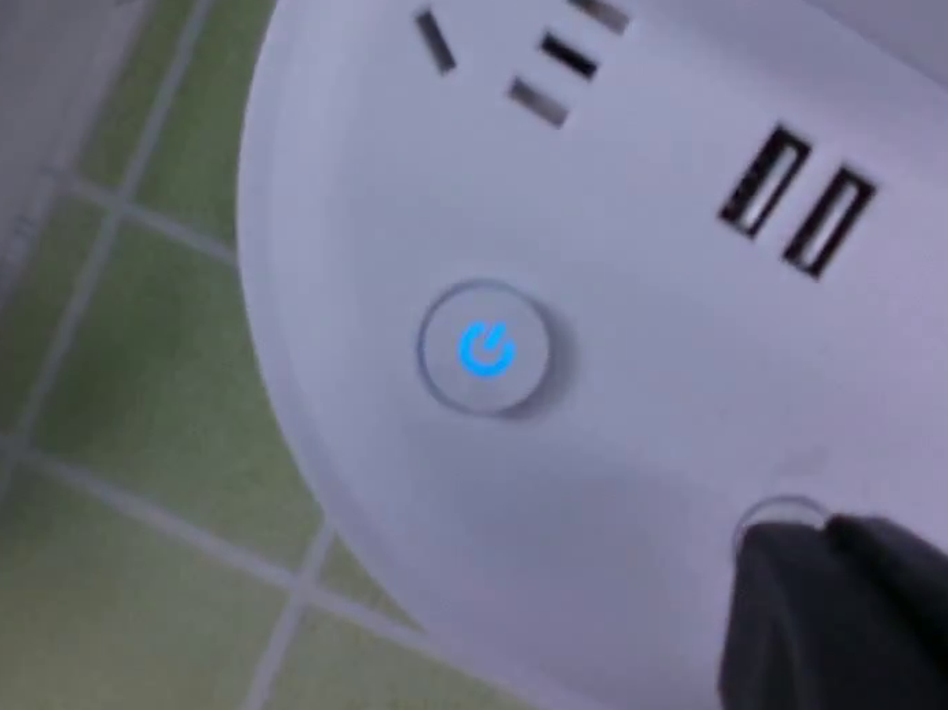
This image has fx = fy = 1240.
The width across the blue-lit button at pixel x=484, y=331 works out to 1.5 cm.
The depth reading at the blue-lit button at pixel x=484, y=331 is 14.7 cm.
